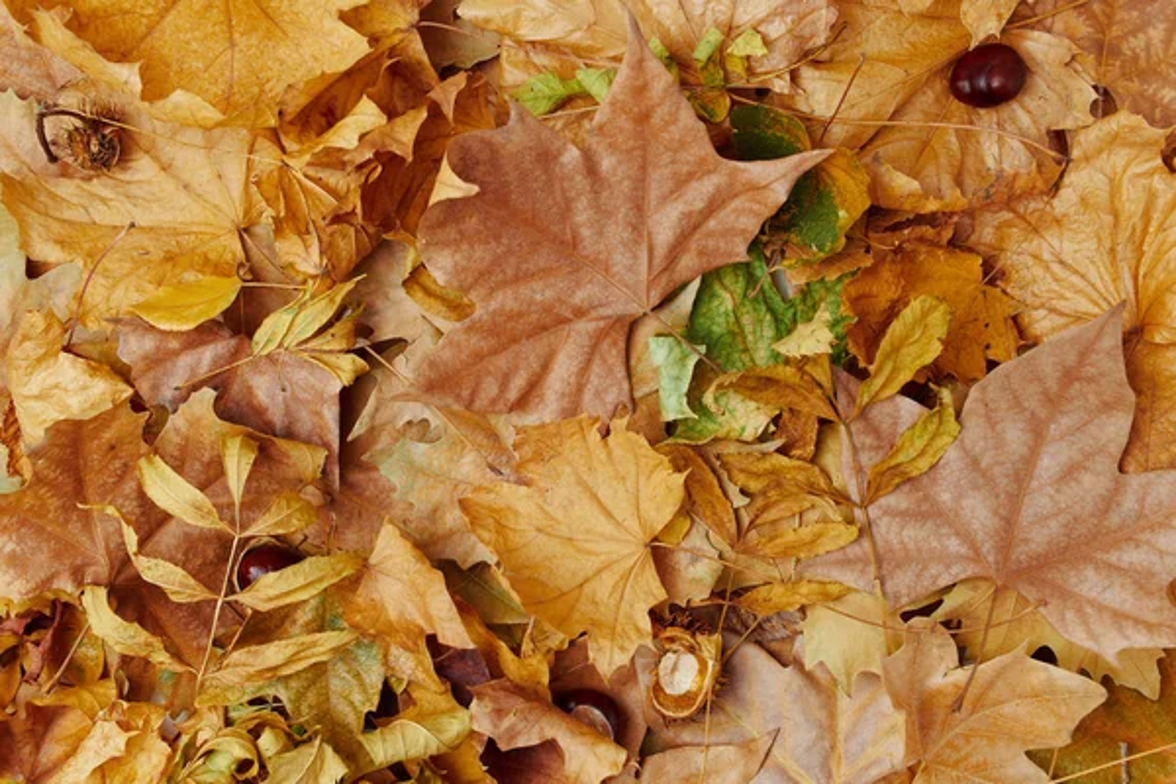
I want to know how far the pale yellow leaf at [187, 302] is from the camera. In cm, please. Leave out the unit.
67

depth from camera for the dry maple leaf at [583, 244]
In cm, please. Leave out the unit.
63

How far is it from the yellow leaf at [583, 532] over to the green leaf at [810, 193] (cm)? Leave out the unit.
16

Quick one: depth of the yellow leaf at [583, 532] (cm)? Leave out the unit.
65

